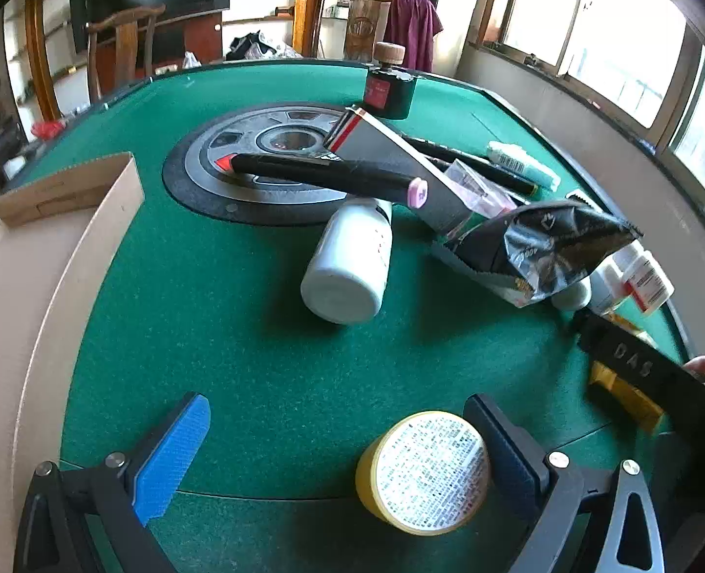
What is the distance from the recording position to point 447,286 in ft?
0.537

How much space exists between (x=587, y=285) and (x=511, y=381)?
0.087 m

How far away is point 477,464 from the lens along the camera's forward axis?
7.5cm

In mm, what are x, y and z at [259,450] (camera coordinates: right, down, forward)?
(-36, 63, 100)

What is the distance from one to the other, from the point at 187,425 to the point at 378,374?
81mm

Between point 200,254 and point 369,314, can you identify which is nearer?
point 369,314

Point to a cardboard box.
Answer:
(46, 251)

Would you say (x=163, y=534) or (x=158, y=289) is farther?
(x=158, y=289)

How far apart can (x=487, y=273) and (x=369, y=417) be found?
3.53 inches

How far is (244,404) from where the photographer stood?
111 mm

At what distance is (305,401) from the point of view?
11.6 centimetres

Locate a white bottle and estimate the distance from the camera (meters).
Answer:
(349, 266), 0.116 meters

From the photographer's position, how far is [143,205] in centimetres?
17.8

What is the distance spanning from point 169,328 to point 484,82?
6.699 feet

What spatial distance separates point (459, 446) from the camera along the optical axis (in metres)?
0.078

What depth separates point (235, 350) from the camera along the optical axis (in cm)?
12.5

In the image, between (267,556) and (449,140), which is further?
(449,140)

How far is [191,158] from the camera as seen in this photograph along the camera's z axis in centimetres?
21.9

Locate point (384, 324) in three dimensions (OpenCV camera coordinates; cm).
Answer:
(1.6, 1.8, 14.4)

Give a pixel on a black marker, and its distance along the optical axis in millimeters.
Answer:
[324,173], 164 millimeters

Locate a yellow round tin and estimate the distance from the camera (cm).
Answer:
[424, 472], 7.2 cm
